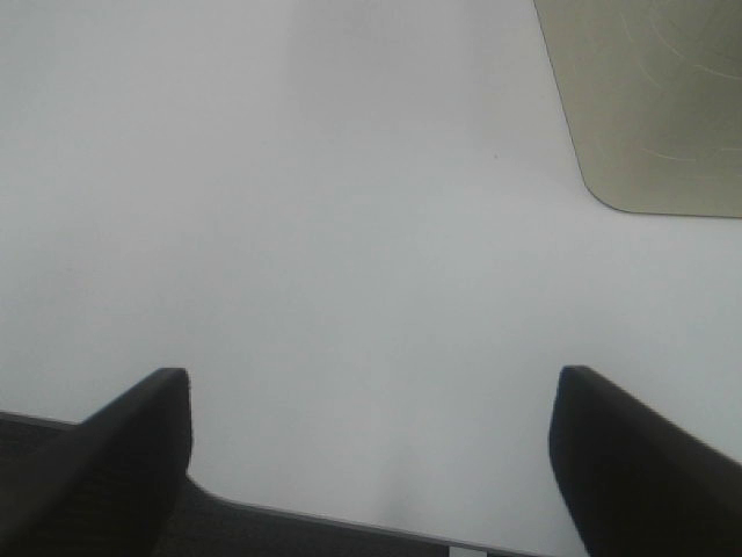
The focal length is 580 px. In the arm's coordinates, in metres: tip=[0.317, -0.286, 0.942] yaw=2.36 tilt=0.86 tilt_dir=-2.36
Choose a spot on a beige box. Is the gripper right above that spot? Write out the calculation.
Beige box: at (661, 105)
Where the gripper would land: (353, 509)
Offset right in the image: about 0.176 m
Offset up in the image: about 0.213 m
Image right, in the arm's axes = (cos(yaw), sin(yaw)) = (cos(2.36), sin(2.36)) = (-0.710, 0.704)
Image up, in the arm's axes = (-sin(yaw), cos(yaw)) = (-0.704, -0.710)
Move = offset right * image right + offset up * image up = 0.176 * (-0.710, 0.704) + 0.213 * (-0.704, -0.710) = (-0.275, -0.027) m
Target = tip + move = (0.317, -0.286) + (-0.275, -0.027) = (0.042, -0.313) m
Distance to move = sqrt((-0.275)^2 + (-0.027)^2) = 0.276 m
Lined up (within 0.02 m)? 0.276 >= 0.02, so no
